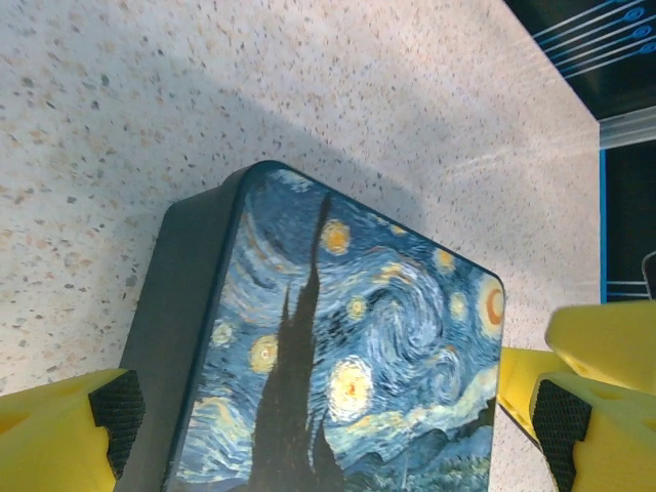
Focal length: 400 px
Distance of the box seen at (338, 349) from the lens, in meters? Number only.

0.141

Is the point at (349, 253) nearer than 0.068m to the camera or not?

no

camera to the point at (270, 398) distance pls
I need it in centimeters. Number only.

12.2

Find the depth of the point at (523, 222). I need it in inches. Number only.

16.7

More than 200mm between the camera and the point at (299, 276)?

no

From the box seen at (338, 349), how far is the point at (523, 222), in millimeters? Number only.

354

